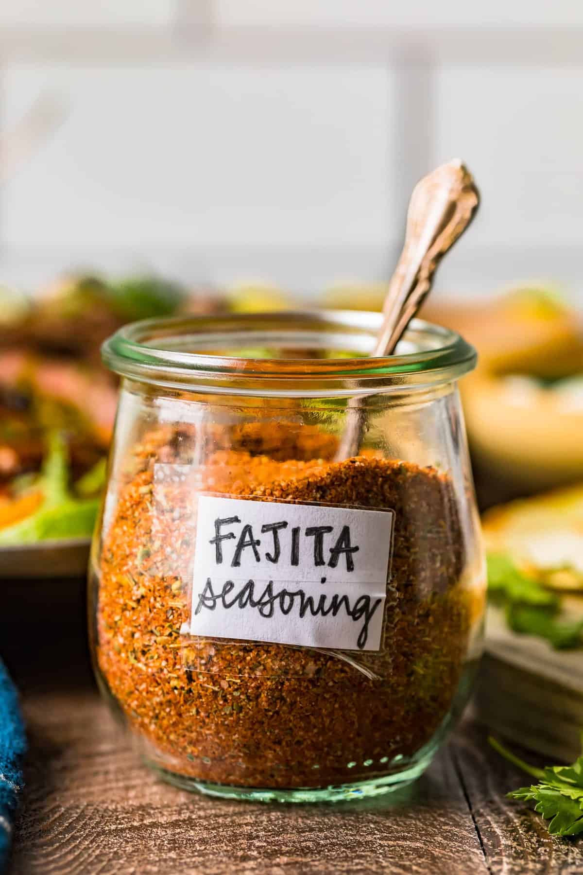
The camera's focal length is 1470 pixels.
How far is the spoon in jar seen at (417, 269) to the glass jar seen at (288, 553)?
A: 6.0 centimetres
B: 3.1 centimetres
A: 6.0 centimetres
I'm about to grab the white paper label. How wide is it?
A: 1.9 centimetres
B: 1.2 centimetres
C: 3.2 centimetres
C: 3.2 centimetres
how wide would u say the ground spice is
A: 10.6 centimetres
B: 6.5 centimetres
B: 6.5 centimetres
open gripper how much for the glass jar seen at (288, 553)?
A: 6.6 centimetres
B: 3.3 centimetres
A: 6.6 centimetres
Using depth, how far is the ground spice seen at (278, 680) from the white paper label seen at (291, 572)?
1.8 centimetres
